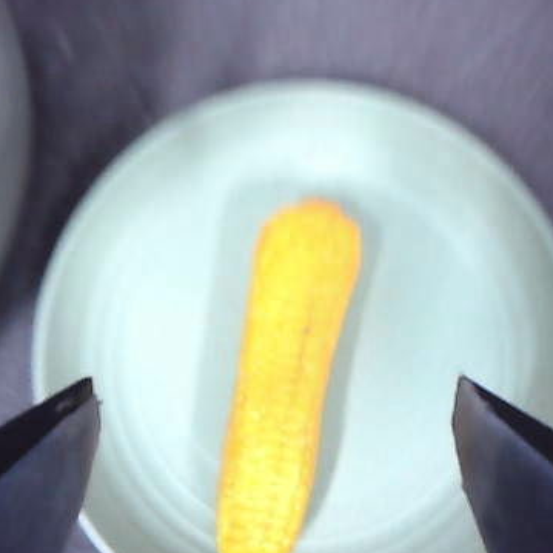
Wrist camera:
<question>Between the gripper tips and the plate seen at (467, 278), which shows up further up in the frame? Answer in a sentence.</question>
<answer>In the frame, the plate seen at (467, 278) appears further up.</answer>
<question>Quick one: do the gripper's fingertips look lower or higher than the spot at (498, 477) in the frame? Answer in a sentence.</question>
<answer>The gripper's fingertips are higher in the frame.</answer>
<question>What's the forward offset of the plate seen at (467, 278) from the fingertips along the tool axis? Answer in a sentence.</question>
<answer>The forward distance from the fingertips along the approach axis to the plate is 5 inches.</answer>
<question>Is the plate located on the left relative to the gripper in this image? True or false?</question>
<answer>False</answer>
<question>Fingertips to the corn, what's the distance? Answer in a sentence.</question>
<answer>The corn is located 4 inches from the end effector's fingertips.</answer>
